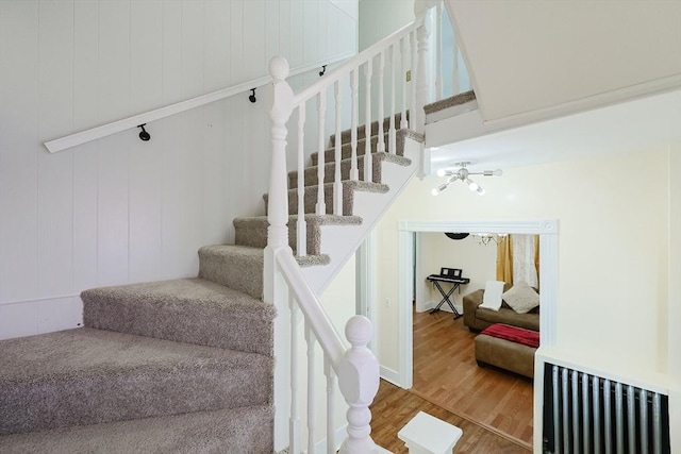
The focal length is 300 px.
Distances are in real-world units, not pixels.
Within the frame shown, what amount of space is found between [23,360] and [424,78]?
2334mm

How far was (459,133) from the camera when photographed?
5.76 ft

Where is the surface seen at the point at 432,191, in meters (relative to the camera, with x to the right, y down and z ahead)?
(0.97, -0.37, 3.20)

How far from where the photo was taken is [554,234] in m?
2.70

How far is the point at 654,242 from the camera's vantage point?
2221 mm

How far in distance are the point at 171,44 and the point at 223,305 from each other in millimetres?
1695

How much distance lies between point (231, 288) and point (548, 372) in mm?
2780

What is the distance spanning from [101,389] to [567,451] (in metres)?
3.39

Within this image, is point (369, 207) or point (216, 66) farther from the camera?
point (216, 66)

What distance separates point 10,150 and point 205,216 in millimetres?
924

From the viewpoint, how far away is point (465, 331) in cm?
591

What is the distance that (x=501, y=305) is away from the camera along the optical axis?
5.57 m

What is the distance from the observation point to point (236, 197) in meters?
2.16

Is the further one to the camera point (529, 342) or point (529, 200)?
point (529, 342)

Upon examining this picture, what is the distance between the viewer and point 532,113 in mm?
1448

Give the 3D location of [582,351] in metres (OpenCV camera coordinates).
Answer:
(2.03, 1.05, 2.56)

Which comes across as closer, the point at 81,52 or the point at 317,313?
the point at 317,313

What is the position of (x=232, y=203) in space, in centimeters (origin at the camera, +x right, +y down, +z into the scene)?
(-76, -16, 214)

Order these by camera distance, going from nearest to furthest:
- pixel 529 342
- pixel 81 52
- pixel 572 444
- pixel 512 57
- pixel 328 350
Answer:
pixel 328 350
pixel 512 57
pixel 81 52
pixel 572 444
pixel 529 342

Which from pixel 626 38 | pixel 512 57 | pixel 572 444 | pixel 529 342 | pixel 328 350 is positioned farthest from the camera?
pixel 529 342

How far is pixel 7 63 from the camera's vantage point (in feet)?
4.60

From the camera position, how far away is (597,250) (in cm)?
248

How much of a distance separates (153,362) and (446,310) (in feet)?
23.1
